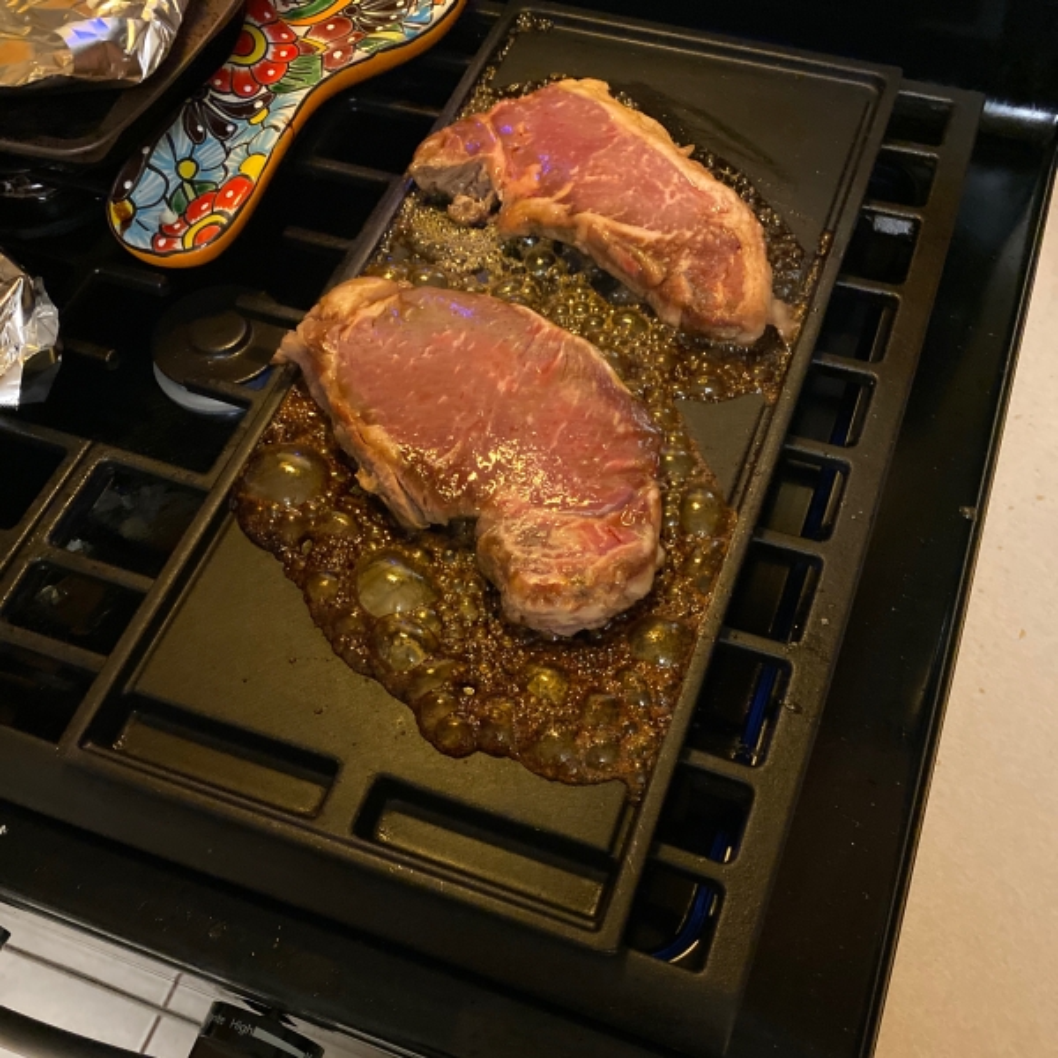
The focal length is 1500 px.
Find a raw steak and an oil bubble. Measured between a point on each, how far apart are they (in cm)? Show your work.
Raw steak: pixel (492, 441), depth ≈ 67.3 cm
Oil bubble: pixel (286, 475), depth ≈ 67.6 cm
Difference in the image plane ≈ 9.4 cm
Depth difference = 67.6 - 67.3 = 0.3 cm
Distance = √(difference in the image plane² + depth difference²) = √(9.4² + 0.3²) = 9.4 cm
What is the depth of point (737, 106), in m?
0.781
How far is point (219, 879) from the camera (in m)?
0.613
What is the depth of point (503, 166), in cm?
74.1
